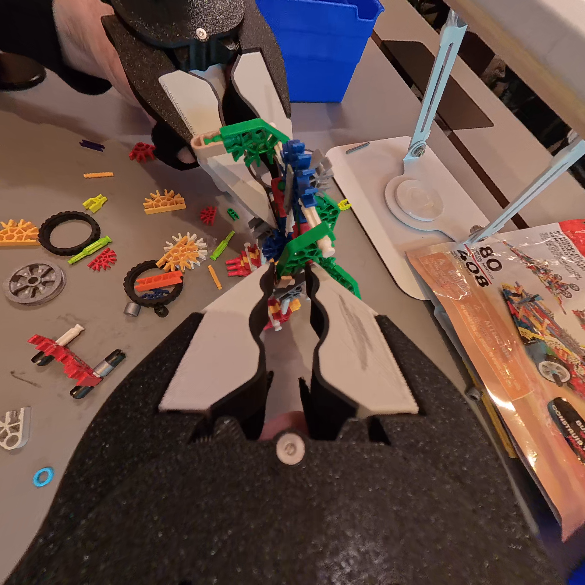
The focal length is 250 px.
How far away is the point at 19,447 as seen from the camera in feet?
0.523

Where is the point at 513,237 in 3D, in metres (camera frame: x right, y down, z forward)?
(0.271, -0.068, 0.301)

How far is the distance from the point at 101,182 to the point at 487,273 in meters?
0.420

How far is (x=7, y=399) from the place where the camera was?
0.552 feet

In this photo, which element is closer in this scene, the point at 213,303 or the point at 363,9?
the point at 213,303

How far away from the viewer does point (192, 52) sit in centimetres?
14.4

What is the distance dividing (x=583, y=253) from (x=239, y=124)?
0.436 m

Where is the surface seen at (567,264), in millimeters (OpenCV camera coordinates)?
(334, -34, 298)

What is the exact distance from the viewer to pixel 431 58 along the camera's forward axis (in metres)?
0.469

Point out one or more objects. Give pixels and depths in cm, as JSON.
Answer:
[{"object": "model", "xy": [303, 202], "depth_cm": 12.0}]

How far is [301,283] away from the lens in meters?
0.161

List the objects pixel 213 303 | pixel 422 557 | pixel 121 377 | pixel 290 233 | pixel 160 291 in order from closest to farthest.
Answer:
pixel 422 557
pixel 213 303
pixel 290 233
pixel 121 377
pixel 160 291

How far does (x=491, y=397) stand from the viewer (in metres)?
0.204

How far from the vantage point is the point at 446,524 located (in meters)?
0.042

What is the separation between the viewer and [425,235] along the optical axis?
284mm

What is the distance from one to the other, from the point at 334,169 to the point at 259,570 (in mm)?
335

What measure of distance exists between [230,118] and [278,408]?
216mm

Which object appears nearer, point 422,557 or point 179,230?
point 422,557
